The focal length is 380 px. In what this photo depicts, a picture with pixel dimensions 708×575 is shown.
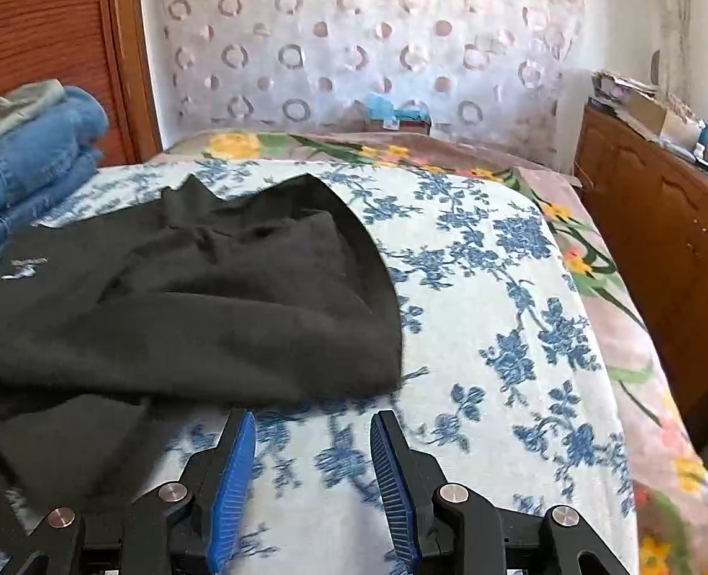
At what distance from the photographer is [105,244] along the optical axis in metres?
0.26

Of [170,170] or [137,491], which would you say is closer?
[137,491]

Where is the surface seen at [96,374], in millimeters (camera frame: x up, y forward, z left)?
(-34, 130, 106)

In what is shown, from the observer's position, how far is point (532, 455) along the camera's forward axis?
0.475 feet

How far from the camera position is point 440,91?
70.31 inches

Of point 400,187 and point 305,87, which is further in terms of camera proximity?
point 305,87

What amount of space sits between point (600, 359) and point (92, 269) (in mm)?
330

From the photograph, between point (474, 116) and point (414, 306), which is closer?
point (414, 306)

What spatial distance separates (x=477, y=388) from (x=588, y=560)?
122 millimetres

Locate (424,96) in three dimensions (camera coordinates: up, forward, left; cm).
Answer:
(100.0, 182.0, -38.9)

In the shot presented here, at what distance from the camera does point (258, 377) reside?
0.500ft

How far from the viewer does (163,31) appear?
1688 mm

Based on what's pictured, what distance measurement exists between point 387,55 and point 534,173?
1.04 metres

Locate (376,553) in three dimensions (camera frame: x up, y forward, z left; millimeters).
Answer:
(-93, 112, -11)

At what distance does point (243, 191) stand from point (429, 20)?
1.84 metres

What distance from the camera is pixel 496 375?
0.18m

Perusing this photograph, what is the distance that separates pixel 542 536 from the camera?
2.48 inches

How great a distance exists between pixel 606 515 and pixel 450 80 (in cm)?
203.5

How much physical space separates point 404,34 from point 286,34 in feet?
1.99

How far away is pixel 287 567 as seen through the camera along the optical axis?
106mm

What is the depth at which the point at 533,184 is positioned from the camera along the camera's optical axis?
43.77 inches

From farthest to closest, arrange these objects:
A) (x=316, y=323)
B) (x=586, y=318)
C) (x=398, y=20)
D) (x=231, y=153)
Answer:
(x=398, y=20)
(x=231, y=153)
(x=586, y=318)
(x=316, y=323)

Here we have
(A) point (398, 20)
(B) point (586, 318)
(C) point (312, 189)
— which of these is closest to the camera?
(B) point (586, 318)
